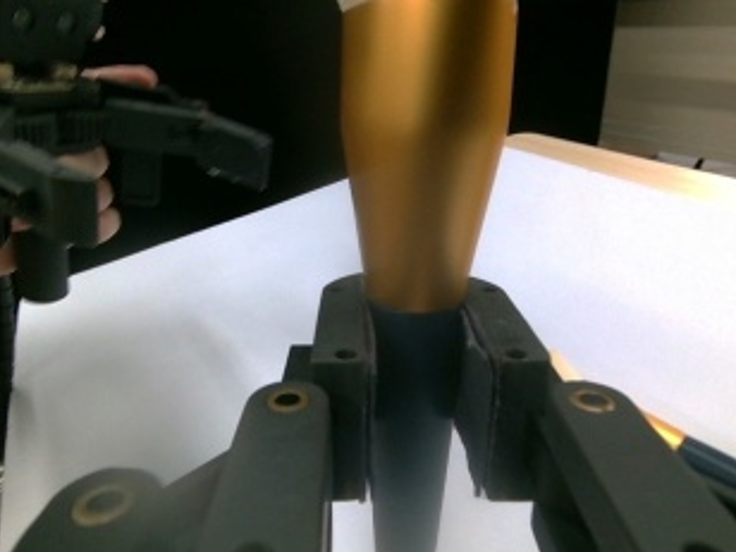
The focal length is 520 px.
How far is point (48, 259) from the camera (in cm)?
25.3
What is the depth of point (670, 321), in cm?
29.4
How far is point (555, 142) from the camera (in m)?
0.622
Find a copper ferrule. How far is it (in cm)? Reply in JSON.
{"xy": [428, 48], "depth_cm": 6.1}
